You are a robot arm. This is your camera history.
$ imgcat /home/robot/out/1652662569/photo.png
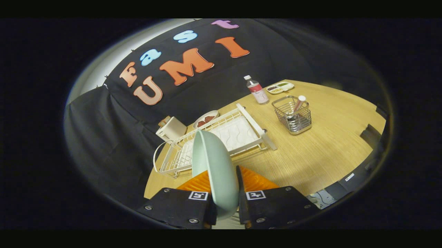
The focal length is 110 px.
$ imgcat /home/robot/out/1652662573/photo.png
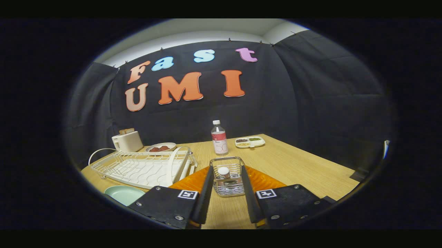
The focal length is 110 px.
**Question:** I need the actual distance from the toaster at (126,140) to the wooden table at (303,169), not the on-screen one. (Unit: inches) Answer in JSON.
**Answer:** {"answer_in": 34.1}

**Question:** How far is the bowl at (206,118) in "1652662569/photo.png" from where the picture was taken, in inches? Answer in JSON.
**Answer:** {"answer_in": 29.1}

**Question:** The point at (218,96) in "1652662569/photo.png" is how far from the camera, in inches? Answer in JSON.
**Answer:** {"answer_in": 32.9}

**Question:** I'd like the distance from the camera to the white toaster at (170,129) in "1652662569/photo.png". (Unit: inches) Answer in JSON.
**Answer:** {"answer_in": 26.0}

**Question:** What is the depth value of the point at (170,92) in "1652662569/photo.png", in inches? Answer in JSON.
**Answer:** {"answer_in": 31.6}

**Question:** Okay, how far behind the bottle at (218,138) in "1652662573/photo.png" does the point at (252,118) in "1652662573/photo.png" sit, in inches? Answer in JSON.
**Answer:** {"answer_in": 13.6}

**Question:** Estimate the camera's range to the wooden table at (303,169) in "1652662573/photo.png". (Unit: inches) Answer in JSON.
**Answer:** {"answer_in": 10.0}

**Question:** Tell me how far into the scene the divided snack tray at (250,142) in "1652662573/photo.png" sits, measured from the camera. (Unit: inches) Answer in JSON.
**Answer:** {"answer_in": 23.4}

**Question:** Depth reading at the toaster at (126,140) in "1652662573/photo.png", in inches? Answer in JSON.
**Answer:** {"answer_in": 19.6}

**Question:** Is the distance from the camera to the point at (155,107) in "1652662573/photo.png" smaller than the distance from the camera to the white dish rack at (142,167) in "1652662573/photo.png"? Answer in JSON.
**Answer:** {"answer": false}

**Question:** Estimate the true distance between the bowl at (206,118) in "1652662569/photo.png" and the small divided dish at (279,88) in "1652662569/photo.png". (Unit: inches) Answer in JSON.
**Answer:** {"answer_in": 20.2}

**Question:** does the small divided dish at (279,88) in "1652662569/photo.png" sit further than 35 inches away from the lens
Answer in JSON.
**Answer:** {"answer": false}

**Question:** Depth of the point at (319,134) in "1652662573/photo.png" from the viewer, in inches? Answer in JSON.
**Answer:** {"answer_in": 25.1}

